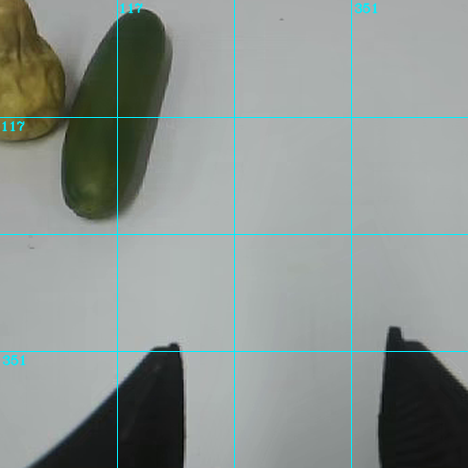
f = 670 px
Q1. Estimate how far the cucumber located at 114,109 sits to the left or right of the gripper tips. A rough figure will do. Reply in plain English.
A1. For the cucumber located at 114,109: 10 cm left.

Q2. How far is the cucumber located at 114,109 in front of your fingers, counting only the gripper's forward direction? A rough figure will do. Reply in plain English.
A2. 31 cm along the approach axis.

